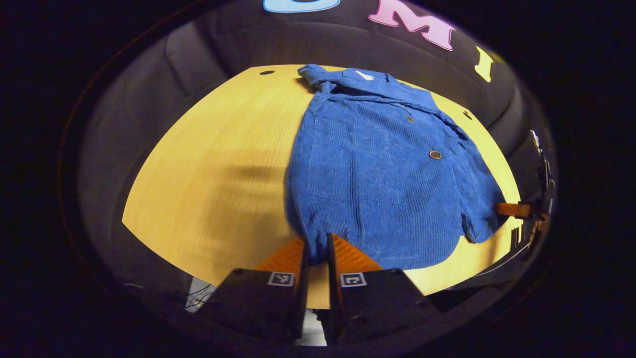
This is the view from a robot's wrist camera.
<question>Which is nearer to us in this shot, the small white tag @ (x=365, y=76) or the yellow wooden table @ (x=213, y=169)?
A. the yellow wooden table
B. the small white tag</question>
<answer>A. the yellow wooden table</answer>
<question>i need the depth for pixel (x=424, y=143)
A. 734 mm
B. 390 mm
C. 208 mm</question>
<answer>C. 208 mm</answer>
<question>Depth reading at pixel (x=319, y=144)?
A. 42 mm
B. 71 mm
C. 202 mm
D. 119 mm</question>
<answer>C. 202 mm</answer>
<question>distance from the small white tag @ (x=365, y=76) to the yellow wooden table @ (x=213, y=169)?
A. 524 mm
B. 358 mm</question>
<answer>A. 524 mm</answer>
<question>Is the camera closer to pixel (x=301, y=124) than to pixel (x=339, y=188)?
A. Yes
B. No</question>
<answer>B. No</answer>
